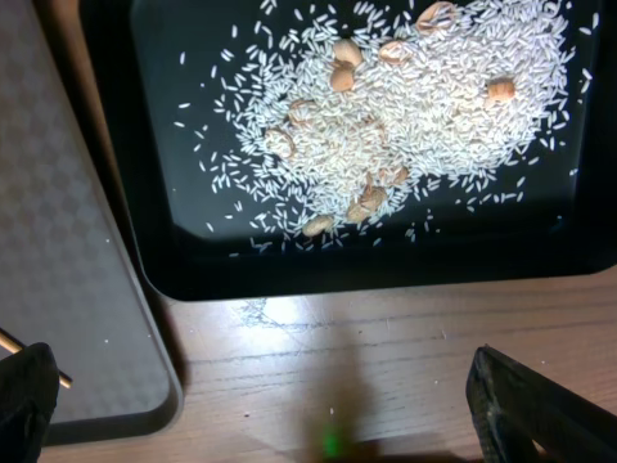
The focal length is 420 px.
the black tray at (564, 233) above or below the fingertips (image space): Above.
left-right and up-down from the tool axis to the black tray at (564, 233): Right 18.7 centimetres / down 3.5 centimetres.
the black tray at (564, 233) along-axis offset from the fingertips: 15.8 centimetres.
